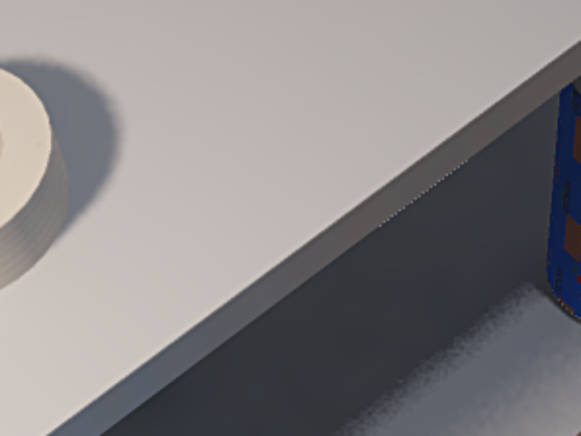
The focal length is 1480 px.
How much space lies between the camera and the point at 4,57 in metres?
0.354

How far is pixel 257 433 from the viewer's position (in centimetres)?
54.6

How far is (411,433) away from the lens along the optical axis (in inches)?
21.27

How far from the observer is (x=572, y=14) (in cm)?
34.4

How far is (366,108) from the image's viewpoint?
0.334 m

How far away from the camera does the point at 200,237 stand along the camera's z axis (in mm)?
319

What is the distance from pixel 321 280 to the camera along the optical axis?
0.580m

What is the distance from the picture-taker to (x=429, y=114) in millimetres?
332

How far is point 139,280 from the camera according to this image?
1.031 ft
